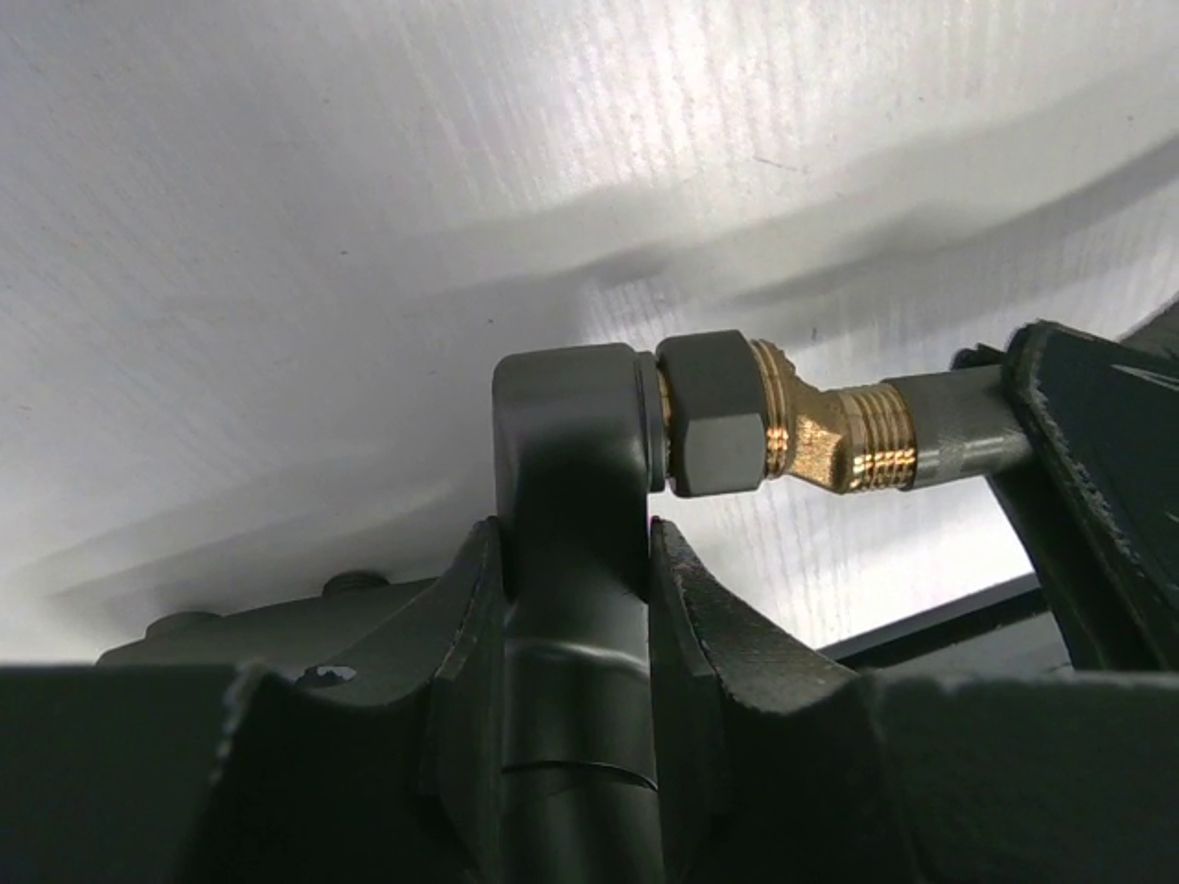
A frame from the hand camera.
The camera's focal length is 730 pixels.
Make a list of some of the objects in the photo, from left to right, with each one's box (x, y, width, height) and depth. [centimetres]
black plastic part: [494, 344, 169, 540], 11.6 cm
black plastic part: [636, 352, 33, 142], 11.8 cm
black plastic part: [656, 332, 112, 165], 11.4 cm
brass pipe fitting: [750, 341, 167, 153], 12.4 cm

